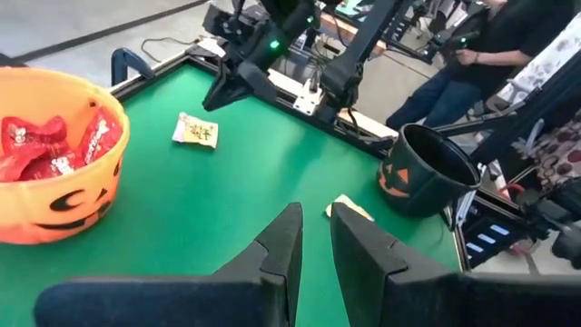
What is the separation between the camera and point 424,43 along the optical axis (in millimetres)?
1768

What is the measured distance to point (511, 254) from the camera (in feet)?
6.770

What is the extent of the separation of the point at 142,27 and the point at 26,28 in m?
0.813

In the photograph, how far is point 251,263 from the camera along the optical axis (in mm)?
62

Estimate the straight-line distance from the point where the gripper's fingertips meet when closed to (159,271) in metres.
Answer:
0.328

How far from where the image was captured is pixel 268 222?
476mm

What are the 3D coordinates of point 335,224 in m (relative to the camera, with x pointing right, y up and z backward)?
(0.014, -0.019, -0.096)

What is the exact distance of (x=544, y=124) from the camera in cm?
235.7

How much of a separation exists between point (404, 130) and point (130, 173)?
503 millimetres

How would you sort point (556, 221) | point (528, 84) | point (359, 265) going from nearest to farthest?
1. point (359, 265)
2. point (556, 221)
3. point (528, 84)

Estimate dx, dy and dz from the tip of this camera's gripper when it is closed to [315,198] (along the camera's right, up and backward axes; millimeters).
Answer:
(33, -42, -443)

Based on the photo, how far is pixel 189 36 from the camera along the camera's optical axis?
274.8 centimetres

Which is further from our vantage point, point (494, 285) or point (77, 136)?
point (77, 136)

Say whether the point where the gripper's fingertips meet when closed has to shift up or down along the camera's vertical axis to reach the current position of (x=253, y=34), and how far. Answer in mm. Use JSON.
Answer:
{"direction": "up", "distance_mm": 198}

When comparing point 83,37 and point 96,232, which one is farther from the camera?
point 83,37

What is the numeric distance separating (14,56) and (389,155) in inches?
90.93

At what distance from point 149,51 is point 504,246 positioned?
8.489 feet

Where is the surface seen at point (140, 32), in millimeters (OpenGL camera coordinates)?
(-1300, 1142, -2491)

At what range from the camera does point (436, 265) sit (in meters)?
0.062

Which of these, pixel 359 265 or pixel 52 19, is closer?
pixel 359 265

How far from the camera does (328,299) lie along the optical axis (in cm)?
41.8

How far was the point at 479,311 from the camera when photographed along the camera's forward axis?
3.6 centimetres

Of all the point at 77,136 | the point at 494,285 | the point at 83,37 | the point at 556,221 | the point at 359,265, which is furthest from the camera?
the point at 83,37

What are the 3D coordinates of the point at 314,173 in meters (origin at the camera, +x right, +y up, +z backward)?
(0.045, -0.014, -0.603)

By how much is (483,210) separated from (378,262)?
824mm

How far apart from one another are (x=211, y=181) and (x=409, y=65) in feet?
13.809

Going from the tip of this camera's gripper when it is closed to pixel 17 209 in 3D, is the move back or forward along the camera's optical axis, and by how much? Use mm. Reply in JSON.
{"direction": "forward", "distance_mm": 152}
